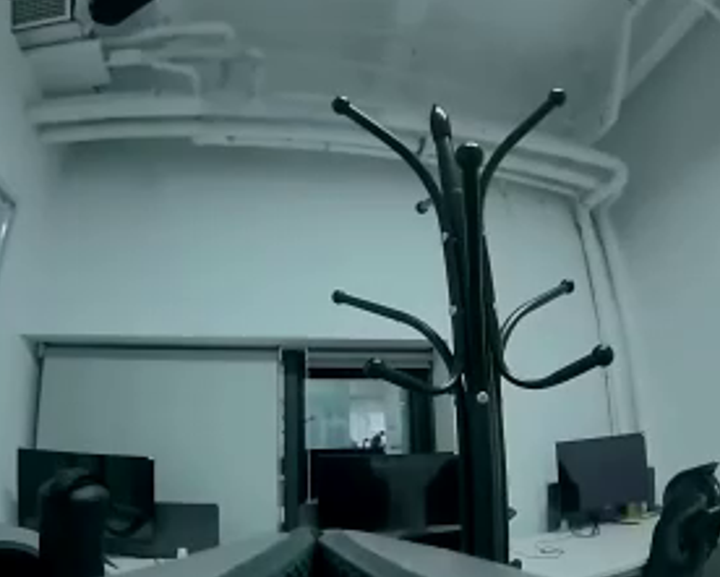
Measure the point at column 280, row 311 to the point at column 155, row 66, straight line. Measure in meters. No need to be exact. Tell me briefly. Somewhere around 1.5 m.
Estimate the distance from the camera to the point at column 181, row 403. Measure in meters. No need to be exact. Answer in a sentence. The depth is 1.8 m.
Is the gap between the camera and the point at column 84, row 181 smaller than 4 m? Yes.
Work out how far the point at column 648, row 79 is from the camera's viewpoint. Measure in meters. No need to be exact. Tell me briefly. Approximately 2.3 m.
